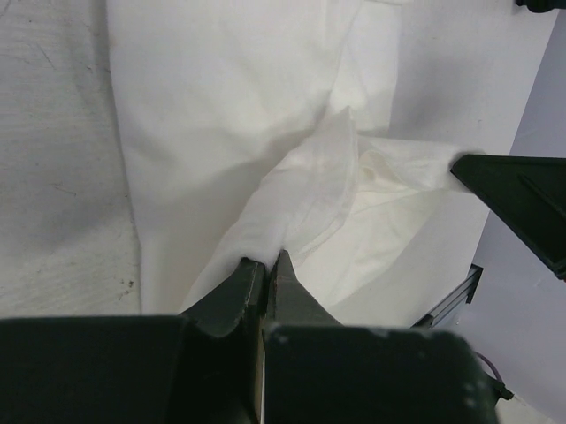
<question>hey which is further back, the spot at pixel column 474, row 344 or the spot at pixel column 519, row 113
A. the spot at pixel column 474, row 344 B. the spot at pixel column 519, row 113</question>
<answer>A</answer>
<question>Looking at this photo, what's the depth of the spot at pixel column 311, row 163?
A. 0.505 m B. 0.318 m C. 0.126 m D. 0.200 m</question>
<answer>D</answer>
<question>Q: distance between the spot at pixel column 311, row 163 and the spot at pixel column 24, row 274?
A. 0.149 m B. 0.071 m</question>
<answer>A</answer>
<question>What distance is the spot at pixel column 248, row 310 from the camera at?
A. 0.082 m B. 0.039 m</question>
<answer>A</answer>
